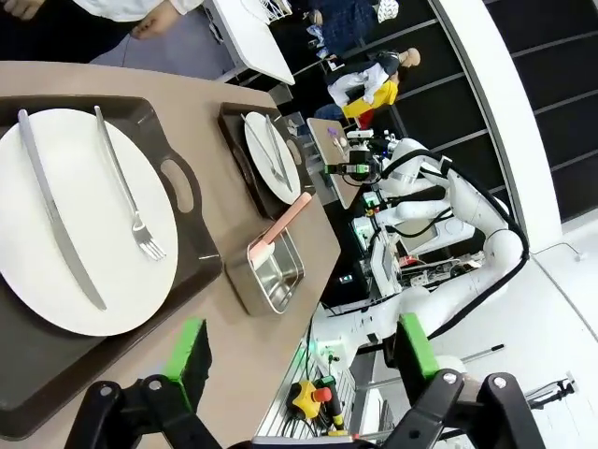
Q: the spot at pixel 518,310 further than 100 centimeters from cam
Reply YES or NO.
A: YES
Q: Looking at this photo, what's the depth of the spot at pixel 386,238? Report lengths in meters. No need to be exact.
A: 2.70 meters
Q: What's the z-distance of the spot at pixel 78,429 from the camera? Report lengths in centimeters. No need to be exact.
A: 7 centimeters
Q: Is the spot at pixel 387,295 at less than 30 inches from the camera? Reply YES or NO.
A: NO
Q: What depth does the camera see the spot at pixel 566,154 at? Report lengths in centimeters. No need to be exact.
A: 333 centimeters
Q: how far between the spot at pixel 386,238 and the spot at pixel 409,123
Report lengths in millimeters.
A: 2272 millimeters
